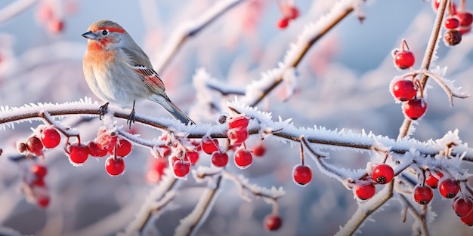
The estimated width of the small bird perched at pixel (122, 70) is 59 mm.
The length of the small bird perched at pixel (122, 70) is about 125 mm.
